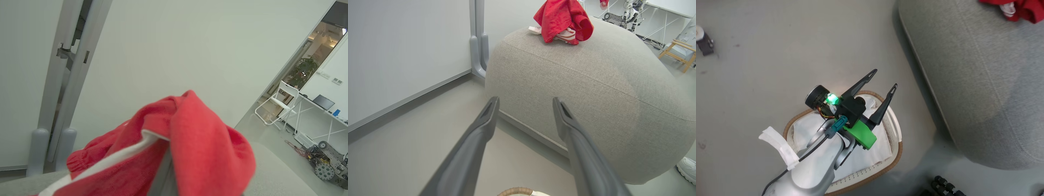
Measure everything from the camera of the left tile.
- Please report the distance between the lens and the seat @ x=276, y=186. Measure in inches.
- 21.5 inches
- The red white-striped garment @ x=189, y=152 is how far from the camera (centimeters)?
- 6.7 centimeters
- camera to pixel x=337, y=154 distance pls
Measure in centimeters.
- 193.5 centimeters
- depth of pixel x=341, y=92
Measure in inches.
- 99.2 inches
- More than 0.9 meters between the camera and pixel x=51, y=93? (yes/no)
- no
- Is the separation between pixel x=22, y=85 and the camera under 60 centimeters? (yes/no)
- yes
